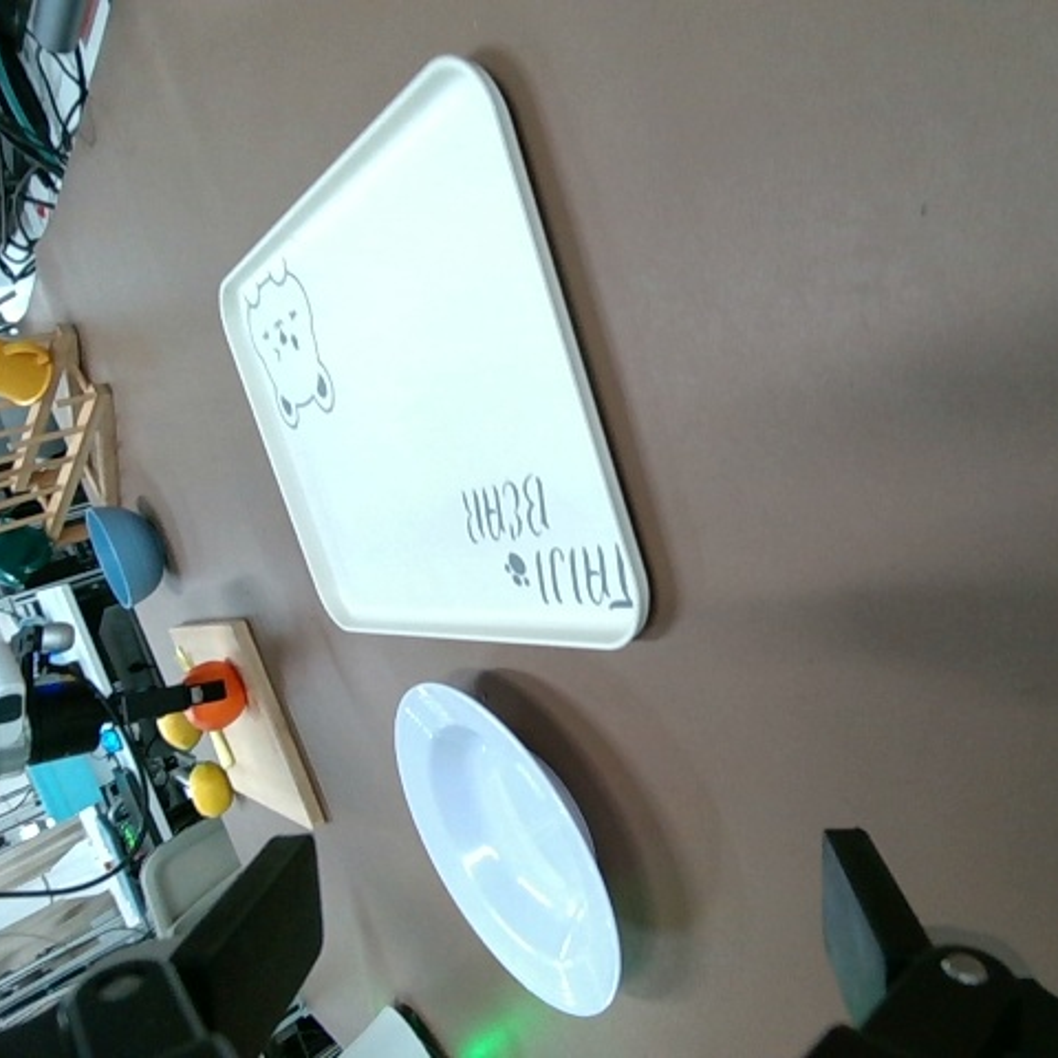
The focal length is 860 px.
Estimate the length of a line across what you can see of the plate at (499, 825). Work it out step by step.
Real size ~ 21.2 cm
Edges: (423, 685), (600, 1011)
Apparent size = sqrt((600 - 423)**2 + (1011 - 685)**2) = 371 px
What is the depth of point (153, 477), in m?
1.00
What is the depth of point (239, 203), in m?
0.57
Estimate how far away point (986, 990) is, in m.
0.10
